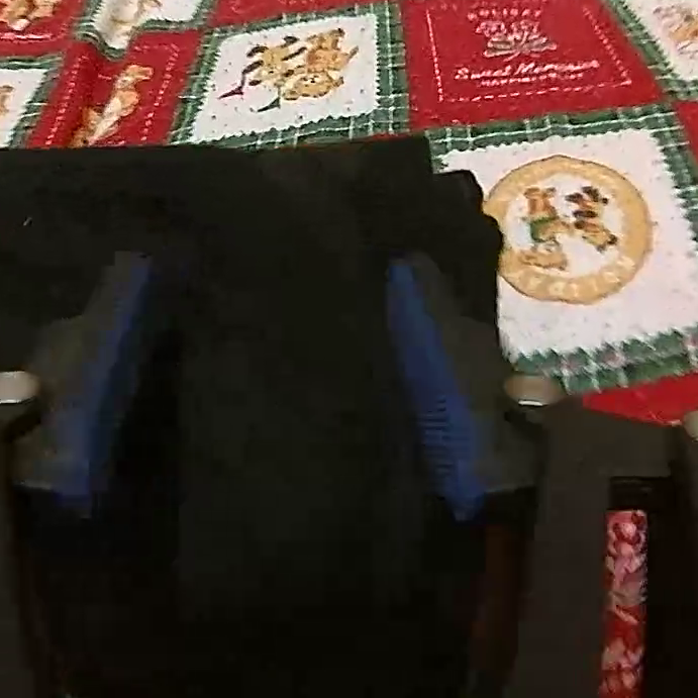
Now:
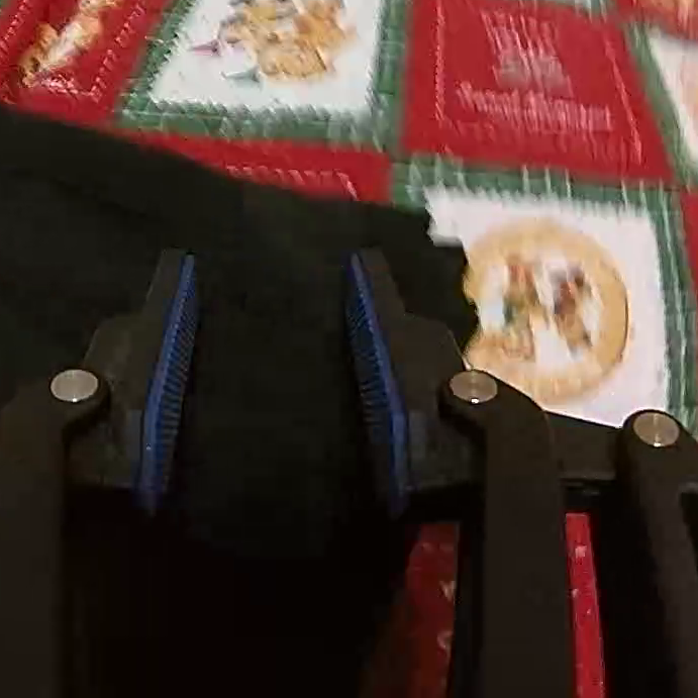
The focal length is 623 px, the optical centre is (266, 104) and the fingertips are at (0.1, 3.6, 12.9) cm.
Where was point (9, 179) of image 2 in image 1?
[53, 203]
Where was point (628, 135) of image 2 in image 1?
[617, 75]
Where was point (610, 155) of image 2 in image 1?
[603, 93]
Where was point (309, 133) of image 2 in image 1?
[333, 137]
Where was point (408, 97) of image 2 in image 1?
[413, 90]
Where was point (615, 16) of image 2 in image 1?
out of view
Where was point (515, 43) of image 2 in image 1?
[501, 29]
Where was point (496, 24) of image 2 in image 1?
[481, 18]
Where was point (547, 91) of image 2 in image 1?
[536, 58]
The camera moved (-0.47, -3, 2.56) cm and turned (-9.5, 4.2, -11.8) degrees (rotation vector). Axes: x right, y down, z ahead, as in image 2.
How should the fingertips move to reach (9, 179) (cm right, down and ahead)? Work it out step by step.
In image 1: (53, 203)
Lens distortion: large, but it mostly cancels out here
Corrected for the turn = (53, 203) rotated by (9.5, -4.2, 11.8) degrees = (-3, 50)
Parallax in y = 50 - 179 = -129 px
Pixels from centre = 50 - 104 = -54 px
Depth = (focal length × move down - pixels from centre × move ahead) / parallax = (623 × (-3) - (-54) × 2.56) / (-129) = (-1869 - (-138.24)) / (-129) = -1730.76 / (-129) = 13.4 cm
Right of the camera ≈ -5.9 cm
Down from the camera ≈ 1.7 cm
From the fingertips = (right, down, depth) - fingertips = (-5.9, 1.7, 13.4) - (0.1, 3.6, 12.9) = (-6.0, -1.9, 0.5) cm
Would closing now pinch that exact spot? no
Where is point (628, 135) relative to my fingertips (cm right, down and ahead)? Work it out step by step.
In image 1: (617, 75)
Lens distortion: large, but it mostly cancels out here
Corrected for the turn = (617, 75) rotated by (9.5, -4.2, 11.8) degrees = (572, 40)
Parallax in y = 40 - 135 = -95 px
Pixels from centre = 40 - 104 = -64 px
Depth = (focal length × move down - pixels from centre × move ahead) / parallax = (623 × (-3) - (-64) × 2.56) / (-95) = (-1869 - (-163.84)) / (-95) = -1705.16 / (-95) = 17.9 cm
Right of the camera ≈ 11.9 cm
Down from the camera ≈ 1.0 cm
From the fingertips = (right, down, depth) - fingertips = (11.9, 1.0, 17.9) - (0.1, 3.6, 12.9) = (11.8, -2.6, 5.0) cm
Would closing now pinch that exact spot? no
